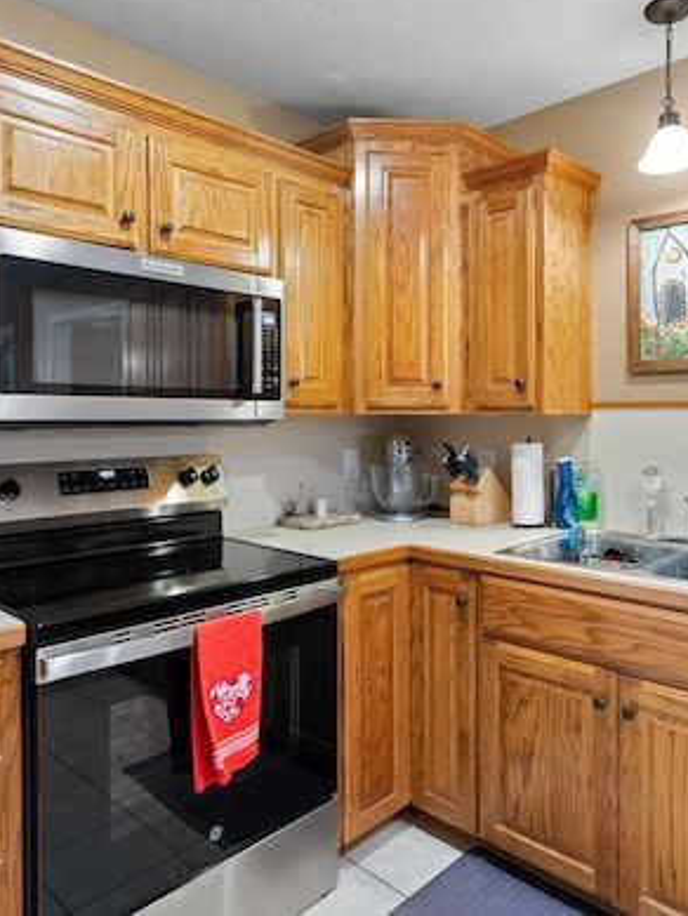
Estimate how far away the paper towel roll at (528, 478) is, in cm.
252.1
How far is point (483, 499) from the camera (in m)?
2.59
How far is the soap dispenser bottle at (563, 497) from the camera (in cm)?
252.3
